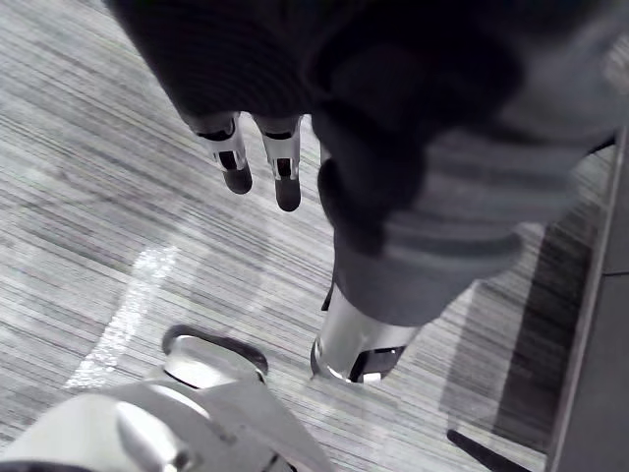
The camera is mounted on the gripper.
<question>how much behind the surface at (42, 284) is the surface at (414, 442)
[A] 69 millimeters
[B] 149 millimeters
[C] 32 millimeters</question>
<answer>B</answer>
<question>how much behind the surface at (194, 416) is the surface at (428, 387)
[A] 257 millimeters
[B] 1225 millimeters
[C] 728 millimeters
[D] 433 millimeters</question>
<answer>D</answer>
<question>how much behind the surface at (227, 431) is the surface at (40, 315)
[A] 167 millimeters
[B] 613 millimeters
[C] 397 millimeters
[D] 258 millimeters</question>
<answer>D</answer>
